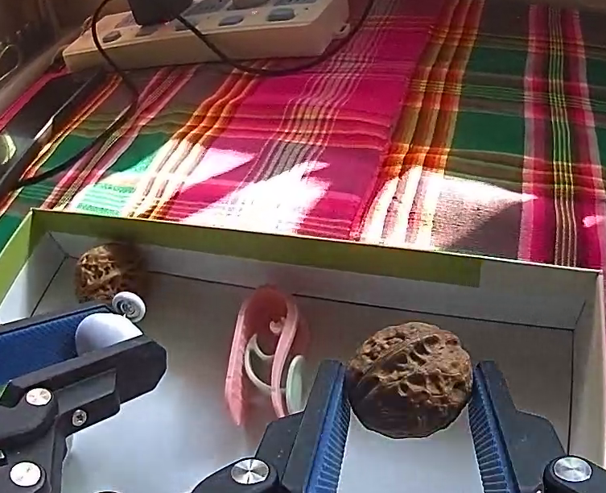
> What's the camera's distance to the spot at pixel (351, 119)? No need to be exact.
0.26 m.
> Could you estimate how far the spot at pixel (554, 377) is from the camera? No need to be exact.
0.14 m.
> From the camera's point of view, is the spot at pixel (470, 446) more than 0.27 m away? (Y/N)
N.
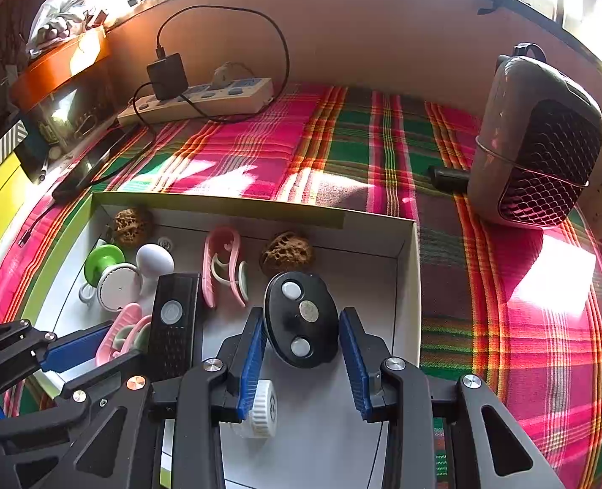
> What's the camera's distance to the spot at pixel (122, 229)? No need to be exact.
0.15 m.
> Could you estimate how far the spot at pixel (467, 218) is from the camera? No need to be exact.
0.17 m.
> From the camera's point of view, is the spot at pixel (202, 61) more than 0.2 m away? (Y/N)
Y.
